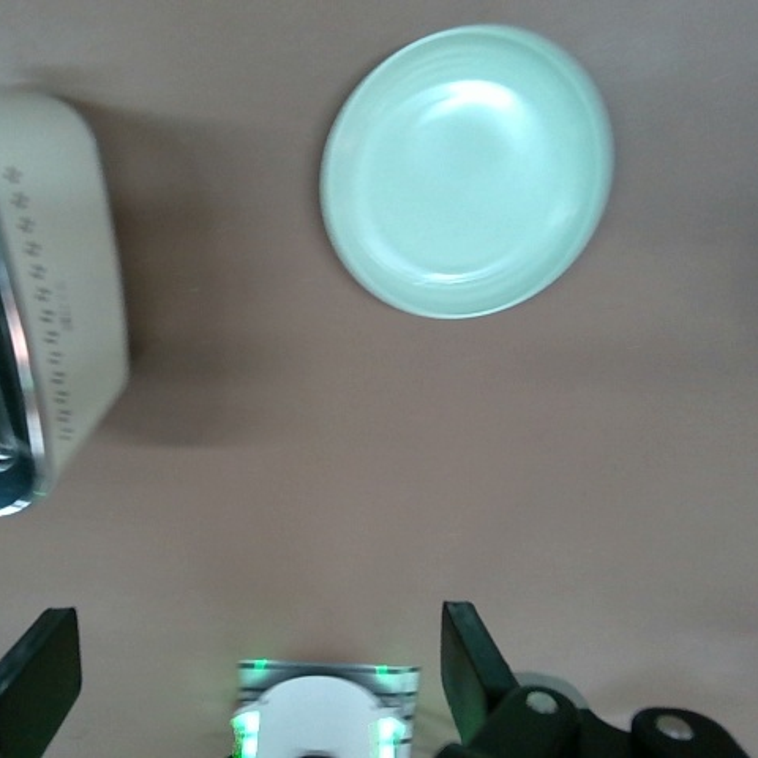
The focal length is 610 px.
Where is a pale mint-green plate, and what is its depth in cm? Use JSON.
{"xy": [468, 158], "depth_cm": 44.5}
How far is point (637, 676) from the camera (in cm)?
66.0
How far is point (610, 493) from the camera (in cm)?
56.6
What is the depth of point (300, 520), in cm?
59.3
